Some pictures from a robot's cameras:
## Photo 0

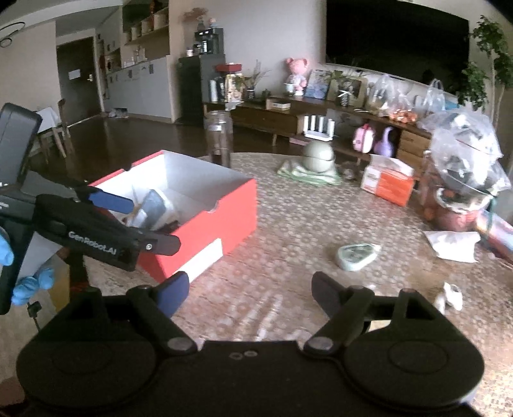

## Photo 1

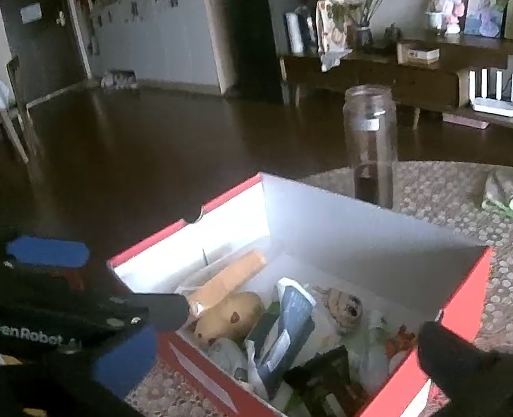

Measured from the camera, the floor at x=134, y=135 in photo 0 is 2.8 m away.
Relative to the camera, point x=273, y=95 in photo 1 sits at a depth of 2.8 m.
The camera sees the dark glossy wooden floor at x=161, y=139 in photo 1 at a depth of 2.7 m.
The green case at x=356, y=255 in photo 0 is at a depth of 0.4 m.
